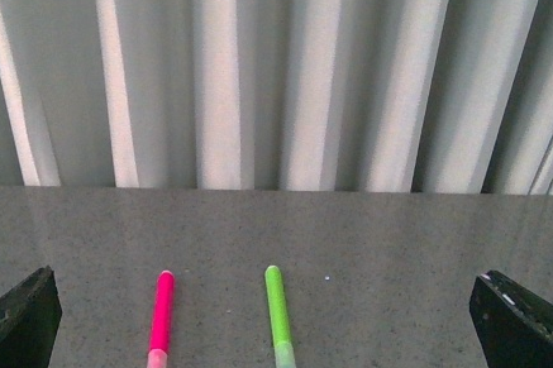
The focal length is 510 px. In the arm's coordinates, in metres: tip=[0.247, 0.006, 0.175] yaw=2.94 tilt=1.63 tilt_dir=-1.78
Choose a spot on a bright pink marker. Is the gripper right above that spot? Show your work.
Bright pink marker: at (161, 318)
Spot straight below the gripper: below the picture
Offset right in the picture ≈ -0.062 m
Offset up in the picture ≈ 0.261 m
Picture right, in the arm's axes = (cos(yaw), sin(yaw)) = (cos(2.94), sin(2.94)) = (-0.980, 0.200)
Picture up, in the arm's axes = (-sin(yaw), cos(yaw)) = (-0.200, -0.980)
Move = offset right × picture right + offset up × picture up = -0.062 × (-0.980, 0.200) + 0.261 × (-0.200, -0.980) = (0.009, -0.268) m
Goal = tip + move = (0.247, 0.006) + (0.009, -0.268) = (0.256, -0.262) m
Length of the move = √(0.009² + (-0.268)²) = 0.268 m
Lined up (within 0.02 m)? 0.268 ≥ 0.02, so no
